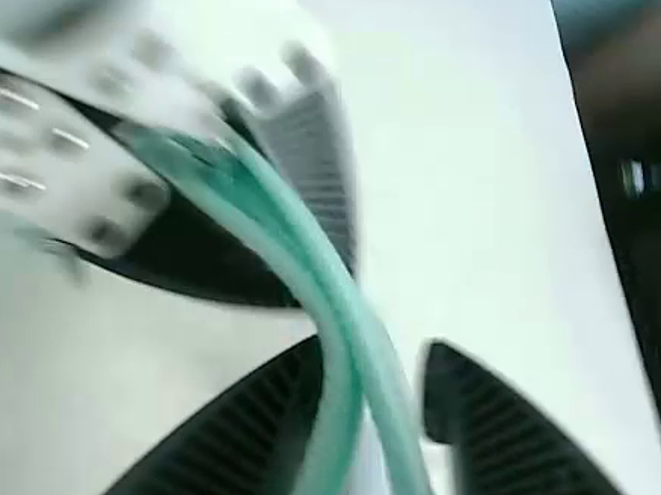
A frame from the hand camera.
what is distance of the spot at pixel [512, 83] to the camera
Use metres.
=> 0.491
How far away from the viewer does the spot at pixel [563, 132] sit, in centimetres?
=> 51.3
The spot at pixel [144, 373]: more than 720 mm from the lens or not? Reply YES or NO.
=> NO
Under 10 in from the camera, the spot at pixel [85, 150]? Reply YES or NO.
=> YES
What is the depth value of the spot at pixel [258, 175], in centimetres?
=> 14.6
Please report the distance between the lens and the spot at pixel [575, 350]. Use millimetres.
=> 460
